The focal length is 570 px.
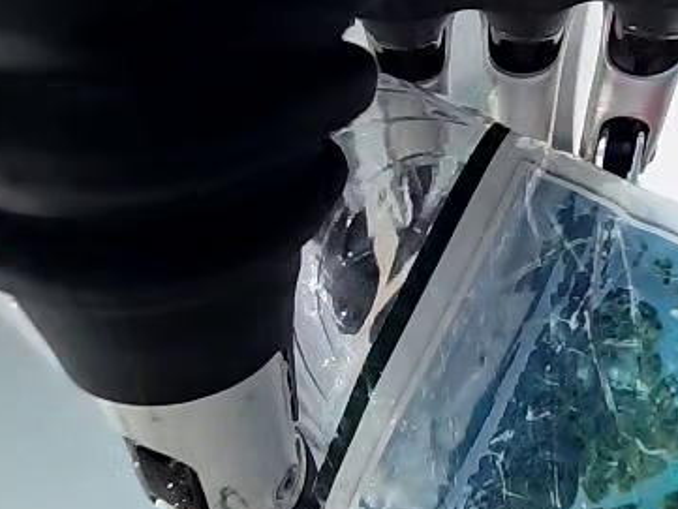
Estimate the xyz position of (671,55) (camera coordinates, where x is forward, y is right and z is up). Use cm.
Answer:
(10.3, 6.4, 3.9)

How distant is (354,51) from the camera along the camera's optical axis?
0.188 ft

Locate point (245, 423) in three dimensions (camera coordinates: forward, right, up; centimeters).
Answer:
(7.3, -1.1, -2.2)

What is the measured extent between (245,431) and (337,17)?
0.165 ft

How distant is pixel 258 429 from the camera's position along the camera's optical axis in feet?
0.247

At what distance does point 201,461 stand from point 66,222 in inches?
1.36

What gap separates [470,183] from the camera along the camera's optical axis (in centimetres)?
8.7

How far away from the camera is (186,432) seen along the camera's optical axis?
71 millimetres

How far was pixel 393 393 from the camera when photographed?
0.084 meters

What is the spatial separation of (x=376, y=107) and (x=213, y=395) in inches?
2.03

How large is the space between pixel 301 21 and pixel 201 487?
0.195 feet

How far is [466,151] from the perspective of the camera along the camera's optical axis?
88 mm

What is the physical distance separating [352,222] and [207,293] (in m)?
0.036

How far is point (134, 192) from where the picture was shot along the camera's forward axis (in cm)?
5.3

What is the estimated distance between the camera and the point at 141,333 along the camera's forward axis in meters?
0.061

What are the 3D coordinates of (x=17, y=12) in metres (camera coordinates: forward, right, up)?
(0.048, -0.024, 0.018)

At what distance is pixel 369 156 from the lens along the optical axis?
0.293ft

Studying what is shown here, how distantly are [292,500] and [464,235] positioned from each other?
0.048 m
